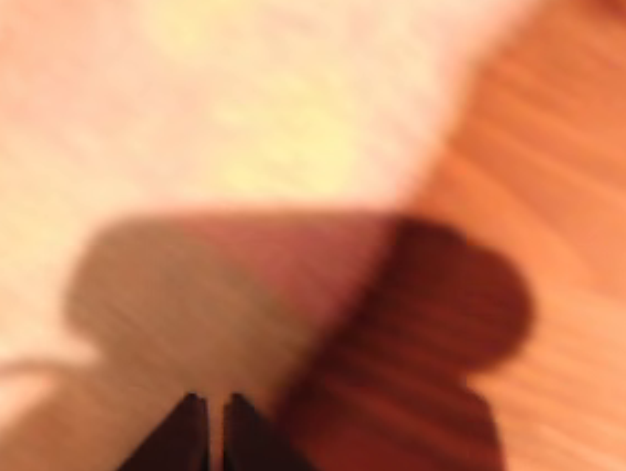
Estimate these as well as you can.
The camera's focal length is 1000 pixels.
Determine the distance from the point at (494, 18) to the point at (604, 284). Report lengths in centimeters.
6.0 cm

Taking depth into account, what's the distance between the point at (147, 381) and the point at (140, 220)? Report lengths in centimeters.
3.7 cm

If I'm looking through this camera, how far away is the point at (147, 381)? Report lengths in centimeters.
22.6 cm

